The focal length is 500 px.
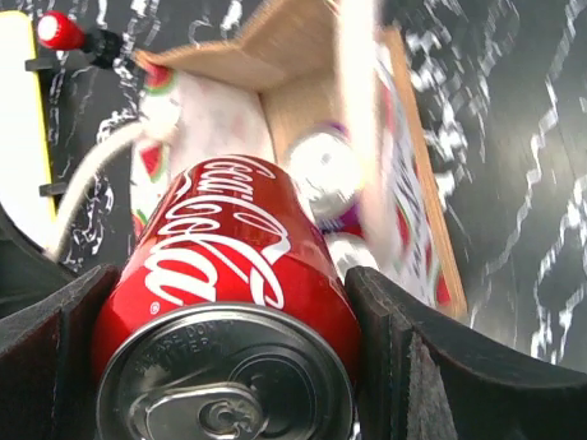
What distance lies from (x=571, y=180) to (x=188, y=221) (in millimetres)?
303

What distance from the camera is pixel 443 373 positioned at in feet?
0.273

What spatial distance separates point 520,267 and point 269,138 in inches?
8.57

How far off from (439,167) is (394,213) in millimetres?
141

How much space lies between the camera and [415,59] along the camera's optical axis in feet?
1.281

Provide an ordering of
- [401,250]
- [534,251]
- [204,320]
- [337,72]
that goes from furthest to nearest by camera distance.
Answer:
[337,72] > [534,251] > [401,250] > [204,320]

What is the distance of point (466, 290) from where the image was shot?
0.374 m

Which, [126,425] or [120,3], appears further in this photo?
[120,3]

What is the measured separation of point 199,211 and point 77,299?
0.040 m

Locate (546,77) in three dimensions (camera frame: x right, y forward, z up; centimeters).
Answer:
(17.3, 35.1, 9.8)

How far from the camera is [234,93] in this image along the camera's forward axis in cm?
38.4

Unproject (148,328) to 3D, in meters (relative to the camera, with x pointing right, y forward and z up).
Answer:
(-0.029, 0.099, -0.022)

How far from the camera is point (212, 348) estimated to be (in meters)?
0.102

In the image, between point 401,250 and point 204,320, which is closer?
point 204,320

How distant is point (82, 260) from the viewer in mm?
554

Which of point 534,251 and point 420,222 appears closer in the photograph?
point 420,222

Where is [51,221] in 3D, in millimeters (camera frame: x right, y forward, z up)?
(-266, 536, -1)

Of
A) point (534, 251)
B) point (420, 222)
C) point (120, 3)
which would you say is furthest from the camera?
point (120, 3)

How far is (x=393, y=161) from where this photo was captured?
0.276 m

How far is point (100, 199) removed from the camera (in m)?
0.541

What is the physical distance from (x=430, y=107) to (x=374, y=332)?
0.303m

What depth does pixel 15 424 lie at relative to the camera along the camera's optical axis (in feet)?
0.266

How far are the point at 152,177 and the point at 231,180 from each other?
0.174 metres
